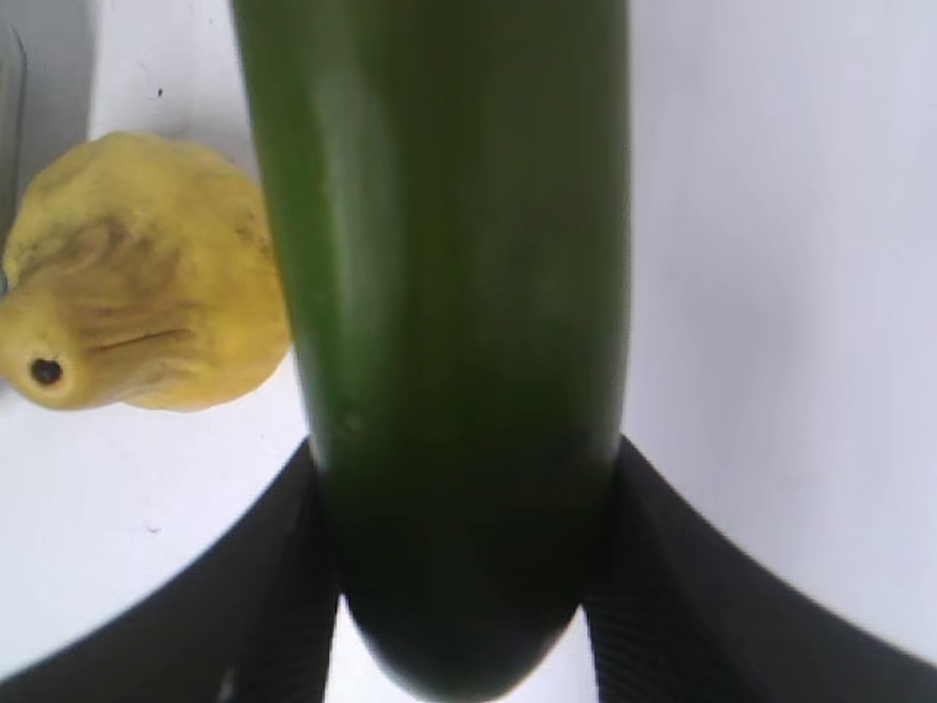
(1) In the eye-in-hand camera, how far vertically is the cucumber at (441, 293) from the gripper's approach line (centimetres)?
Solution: 4.4 centimetres up
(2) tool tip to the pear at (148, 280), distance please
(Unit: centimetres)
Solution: 8.3 centimetres
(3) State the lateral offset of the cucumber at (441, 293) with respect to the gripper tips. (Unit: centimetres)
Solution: 0.3 centimetres to the left
